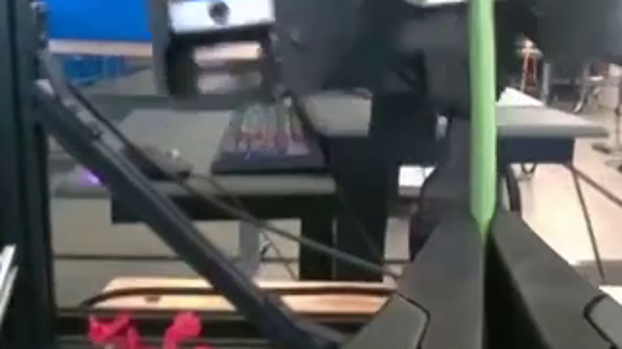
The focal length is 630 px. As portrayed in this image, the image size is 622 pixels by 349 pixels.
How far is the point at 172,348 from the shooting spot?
0.490 metres

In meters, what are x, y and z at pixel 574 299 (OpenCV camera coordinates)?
(0.031, 0.015, 0.069)

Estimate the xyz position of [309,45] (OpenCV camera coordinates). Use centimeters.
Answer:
(0.0, -4.1, 19.6)

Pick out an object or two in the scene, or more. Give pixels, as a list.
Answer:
- thin green stem (474, 76)

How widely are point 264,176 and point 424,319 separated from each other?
2.757 feet

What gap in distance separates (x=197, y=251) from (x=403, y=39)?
0.361 metres

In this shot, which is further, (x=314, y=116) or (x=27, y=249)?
(x=314, y=116)

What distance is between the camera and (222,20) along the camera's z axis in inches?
8.21

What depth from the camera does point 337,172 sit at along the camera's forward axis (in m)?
0.888

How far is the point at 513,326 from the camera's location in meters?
0.076

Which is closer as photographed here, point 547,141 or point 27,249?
point 27,249

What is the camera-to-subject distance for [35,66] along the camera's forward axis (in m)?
0.496

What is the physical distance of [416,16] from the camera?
20.2 cm

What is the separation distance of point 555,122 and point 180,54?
31.82 inches

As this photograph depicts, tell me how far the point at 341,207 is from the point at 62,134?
1.528 feet

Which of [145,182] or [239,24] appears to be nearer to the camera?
[239,24]

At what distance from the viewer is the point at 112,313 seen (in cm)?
61.1

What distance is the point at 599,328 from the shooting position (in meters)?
0.062
